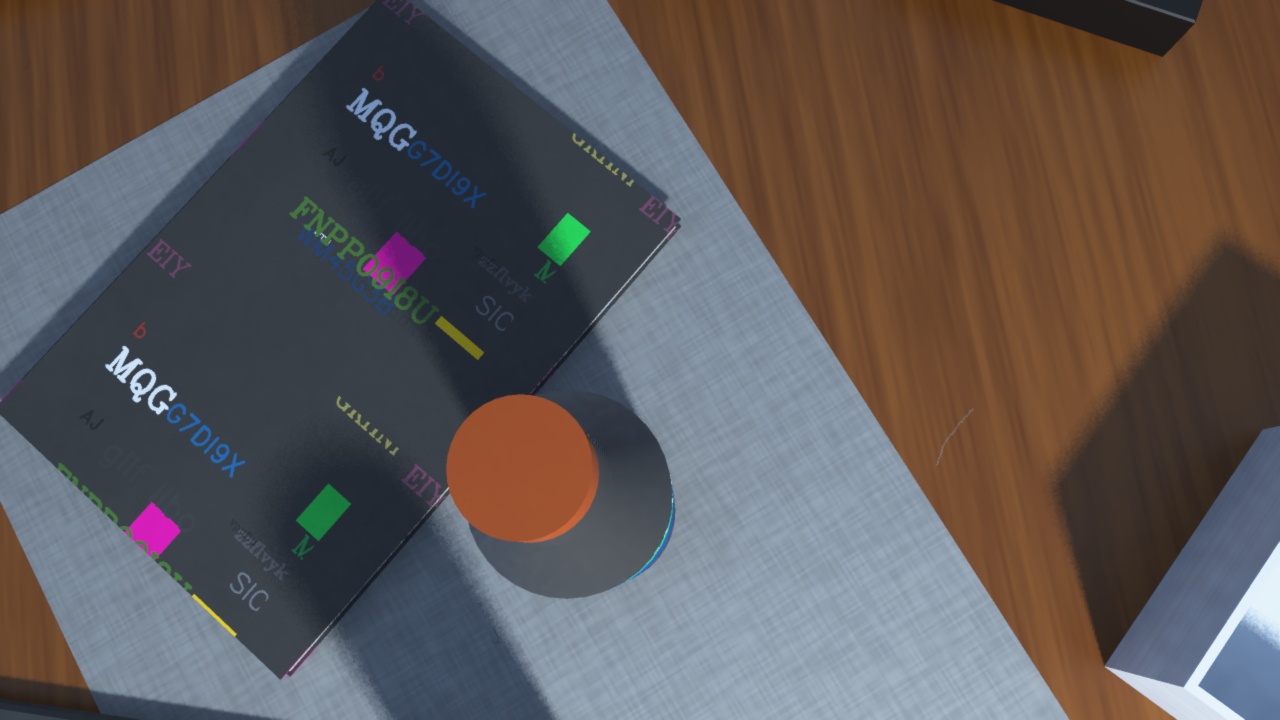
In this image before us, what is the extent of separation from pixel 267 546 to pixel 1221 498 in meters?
0.386

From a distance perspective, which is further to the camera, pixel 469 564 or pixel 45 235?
pixel 45 235

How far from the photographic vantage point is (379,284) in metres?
0.457

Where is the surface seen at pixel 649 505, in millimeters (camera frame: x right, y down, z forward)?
(3, 40, 295)

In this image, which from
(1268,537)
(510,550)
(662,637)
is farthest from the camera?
(662,637)

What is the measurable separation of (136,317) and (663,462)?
0.886 feet

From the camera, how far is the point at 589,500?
229mm

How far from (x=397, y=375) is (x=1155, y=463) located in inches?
12.36

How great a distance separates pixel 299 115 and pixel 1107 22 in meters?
0.351

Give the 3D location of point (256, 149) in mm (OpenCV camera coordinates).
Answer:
(-167, -91, 470)

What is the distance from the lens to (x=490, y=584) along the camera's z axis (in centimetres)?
44.4

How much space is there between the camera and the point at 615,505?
0.902 feet

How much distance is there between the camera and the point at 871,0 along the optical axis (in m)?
0.483

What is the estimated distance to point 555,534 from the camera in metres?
0.227

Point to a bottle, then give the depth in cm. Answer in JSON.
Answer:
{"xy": [560, 484], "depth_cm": 22.0}

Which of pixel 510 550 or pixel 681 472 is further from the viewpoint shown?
pixel 681 472

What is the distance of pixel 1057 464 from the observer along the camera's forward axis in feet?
1.457

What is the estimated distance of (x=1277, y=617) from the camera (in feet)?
1.402
